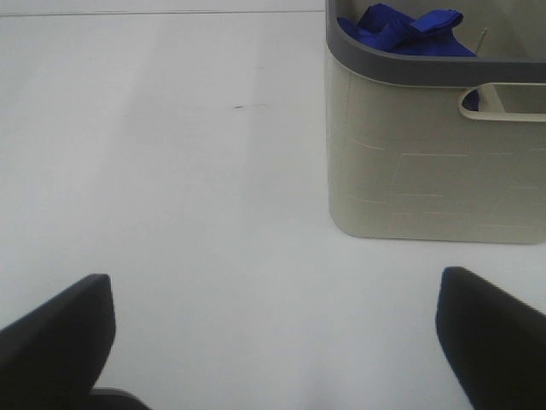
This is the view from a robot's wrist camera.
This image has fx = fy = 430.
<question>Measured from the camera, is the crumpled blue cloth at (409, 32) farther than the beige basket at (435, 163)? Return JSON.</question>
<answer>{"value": true}</answer>
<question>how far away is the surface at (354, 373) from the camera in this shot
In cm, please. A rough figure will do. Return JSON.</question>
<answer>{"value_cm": 34}</answer>
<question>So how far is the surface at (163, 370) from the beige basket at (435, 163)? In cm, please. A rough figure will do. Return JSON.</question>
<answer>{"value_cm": 27}</answer>
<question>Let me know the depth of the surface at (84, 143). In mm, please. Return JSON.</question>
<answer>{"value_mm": 520}</answer>
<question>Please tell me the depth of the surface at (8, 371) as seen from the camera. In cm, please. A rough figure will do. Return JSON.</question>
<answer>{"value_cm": 7}</answer>
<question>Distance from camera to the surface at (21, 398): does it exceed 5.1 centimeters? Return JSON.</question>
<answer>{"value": true}</answer>
